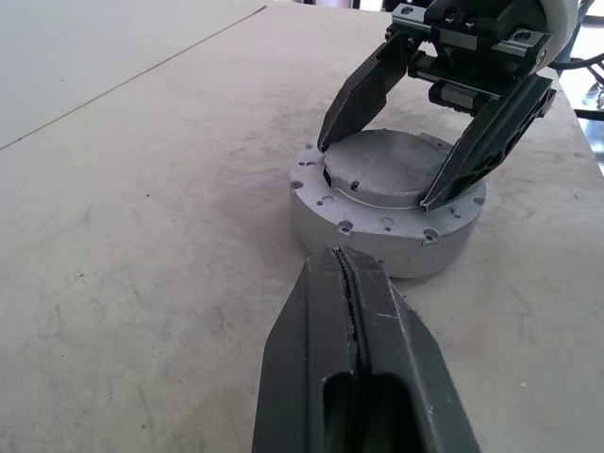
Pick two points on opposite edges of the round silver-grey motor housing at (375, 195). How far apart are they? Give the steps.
Physical size ≈ 8.7 cm
Opposite edges: (291, 170), (473, 225)
Apparent size = √((473 - 291)² + (225 - 170)²) = 190 px
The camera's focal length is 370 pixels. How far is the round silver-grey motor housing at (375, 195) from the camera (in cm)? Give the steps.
Depth = focal length × physical size / apparent size = 370 × 8.7 / 190 = 16.9 cm
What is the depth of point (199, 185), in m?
0.212
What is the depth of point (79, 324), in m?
0.146
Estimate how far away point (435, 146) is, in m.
0.188
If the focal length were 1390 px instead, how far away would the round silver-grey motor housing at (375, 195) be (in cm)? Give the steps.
Depth = focal length × physical size / apparent size = 1390 × 8.7 / 190 = 63.6 cm
